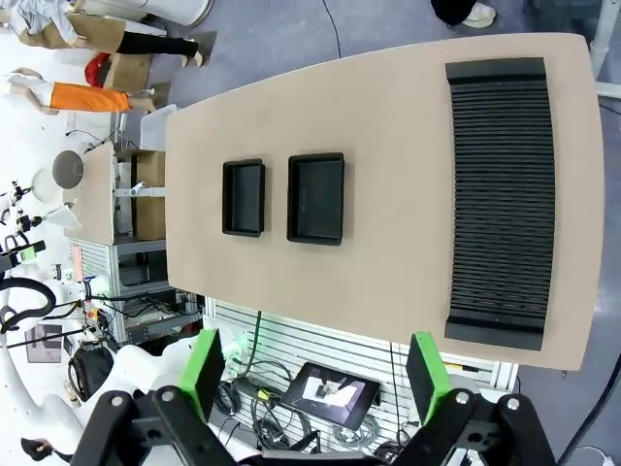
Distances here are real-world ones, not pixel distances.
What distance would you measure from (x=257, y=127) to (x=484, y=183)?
1.847ft

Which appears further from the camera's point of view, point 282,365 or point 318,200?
point 282,365

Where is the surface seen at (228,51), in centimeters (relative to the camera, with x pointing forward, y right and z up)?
(209.4, -56.0, 131.8)

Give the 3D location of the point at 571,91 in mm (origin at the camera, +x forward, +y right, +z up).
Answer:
(428, 442, 258)

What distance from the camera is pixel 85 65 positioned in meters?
2.730

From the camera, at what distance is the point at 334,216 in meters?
0.734

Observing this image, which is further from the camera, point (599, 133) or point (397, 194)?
point (397, 194)

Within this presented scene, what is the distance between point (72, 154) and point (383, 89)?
2.105 m

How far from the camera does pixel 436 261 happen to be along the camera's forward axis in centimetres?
61.4

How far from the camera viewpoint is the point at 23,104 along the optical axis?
2318mm

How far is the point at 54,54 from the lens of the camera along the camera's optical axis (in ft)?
7.909

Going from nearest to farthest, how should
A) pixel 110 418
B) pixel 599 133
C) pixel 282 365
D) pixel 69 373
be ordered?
pixel 110 418 → pixel 599 133 → pixel 282 365 → pixel 69 373

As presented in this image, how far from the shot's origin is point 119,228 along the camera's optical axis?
7.920ft

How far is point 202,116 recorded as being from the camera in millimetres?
970

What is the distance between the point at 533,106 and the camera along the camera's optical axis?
0.459 meters

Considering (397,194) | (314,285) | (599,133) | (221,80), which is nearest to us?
(599,133)

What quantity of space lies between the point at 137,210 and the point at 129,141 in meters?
1.218

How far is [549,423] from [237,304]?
1.517 meters

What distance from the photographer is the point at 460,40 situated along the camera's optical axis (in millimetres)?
532

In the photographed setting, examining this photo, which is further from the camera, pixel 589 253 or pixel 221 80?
pixel 221 80

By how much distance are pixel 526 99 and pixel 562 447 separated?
1.639m

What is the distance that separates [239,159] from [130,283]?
1.973 m

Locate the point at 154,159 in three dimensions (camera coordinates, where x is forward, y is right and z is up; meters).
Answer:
(2.115, -1.036, 0.561)
